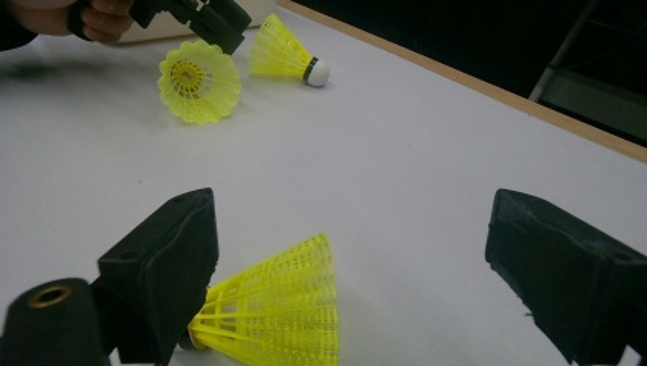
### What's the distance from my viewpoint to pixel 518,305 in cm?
18.9

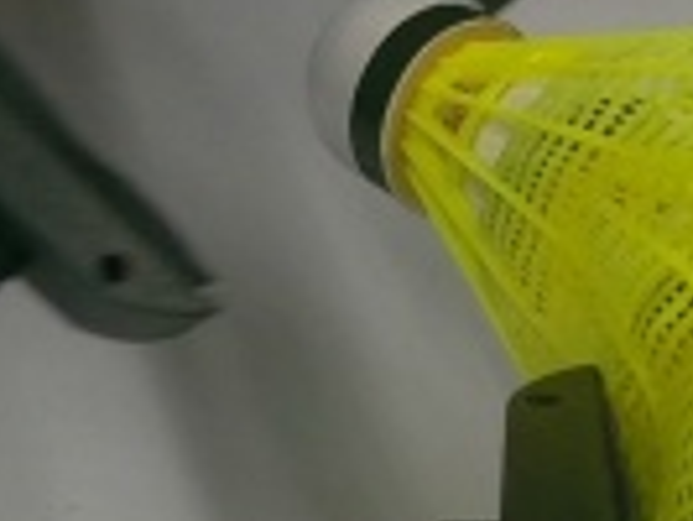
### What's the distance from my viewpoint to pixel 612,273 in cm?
9.8

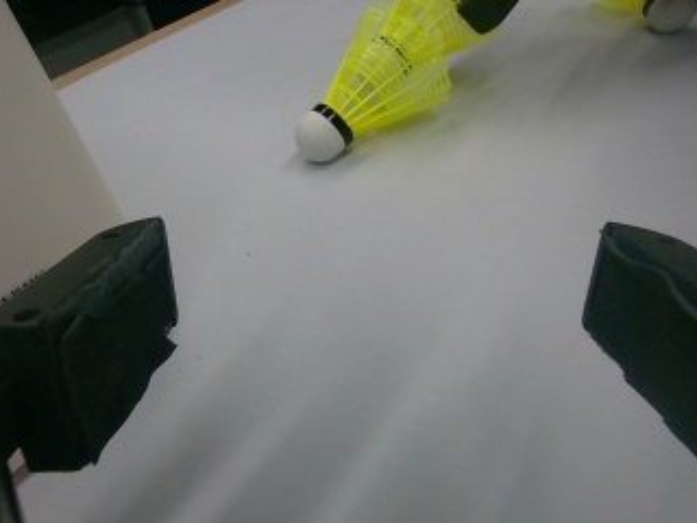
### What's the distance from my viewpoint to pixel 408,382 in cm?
14.9

